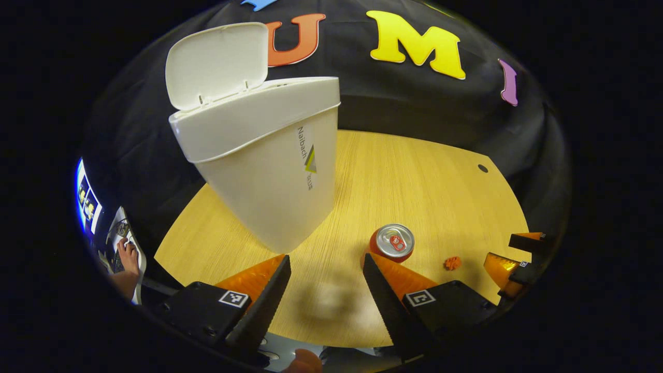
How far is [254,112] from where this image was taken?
10.2cm

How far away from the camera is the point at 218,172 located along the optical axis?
111 millimetres

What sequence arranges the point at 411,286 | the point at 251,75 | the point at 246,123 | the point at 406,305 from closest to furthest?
1. the point at 406,305
2. the point at 411,286
3. the point at 246,123
4. the point at 251,75

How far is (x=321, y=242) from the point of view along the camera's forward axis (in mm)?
287

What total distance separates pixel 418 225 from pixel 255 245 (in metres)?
0.327

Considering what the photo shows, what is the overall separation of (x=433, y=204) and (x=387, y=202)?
12.0 centimetres

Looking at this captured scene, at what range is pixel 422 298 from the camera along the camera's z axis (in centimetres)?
6.0

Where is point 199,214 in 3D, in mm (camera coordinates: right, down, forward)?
(-335, 73, 321)

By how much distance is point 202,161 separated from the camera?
9.8 cm

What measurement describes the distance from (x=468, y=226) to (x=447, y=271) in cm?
14.6

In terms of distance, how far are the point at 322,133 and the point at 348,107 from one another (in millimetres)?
415

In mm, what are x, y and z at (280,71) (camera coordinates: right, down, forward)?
(-175, -473, 424)

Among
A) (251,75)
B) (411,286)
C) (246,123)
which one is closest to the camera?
(411,286)

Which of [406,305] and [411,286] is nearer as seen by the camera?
[406,305]

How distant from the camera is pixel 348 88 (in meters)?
0.450

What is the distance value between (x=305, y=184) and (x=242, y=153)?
0.105 metres

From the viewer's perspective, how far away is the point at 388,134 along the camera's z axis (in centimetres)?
58.3

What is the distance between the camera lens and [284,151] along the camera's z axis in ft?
0.493

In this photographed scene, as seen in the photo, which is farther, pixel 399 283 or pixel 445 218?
pixel 445 218

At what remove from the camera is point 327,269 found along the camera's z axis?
247mm

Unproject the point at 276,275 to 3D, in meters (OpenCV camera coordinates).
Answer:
(-0.040, 0.072, 0.101)

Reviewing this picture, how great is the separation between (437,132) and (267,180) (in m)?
0.645

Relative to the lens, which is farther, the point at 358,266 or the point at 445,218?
the point at 445,218
